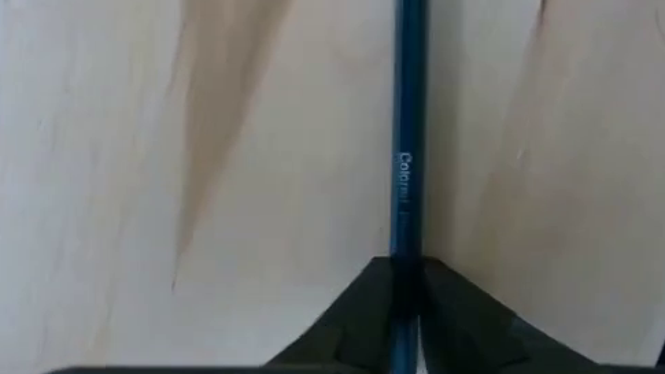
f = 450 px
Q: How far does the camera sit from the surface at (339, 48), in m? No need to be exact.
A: Maybe 0.09 m.
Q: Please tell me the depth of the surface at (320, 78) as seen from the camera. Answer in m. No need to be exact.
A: The depth is 0.10 m.
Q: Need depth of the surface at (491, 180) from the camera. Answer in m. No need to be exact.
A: That's 0.09 m.
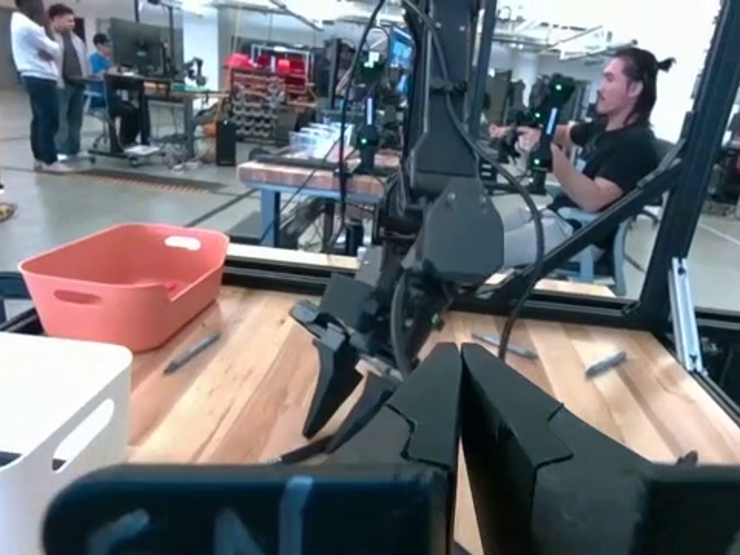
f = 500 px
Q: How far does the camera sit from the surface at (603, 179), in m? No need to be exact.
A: Maybe 1.73 m.
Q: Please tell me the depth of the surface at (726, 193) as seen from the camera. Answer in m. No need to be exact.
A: The depth is 4.44 m.
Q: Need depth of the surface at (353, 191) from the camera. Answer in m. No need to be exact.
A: That's 1.70 m.
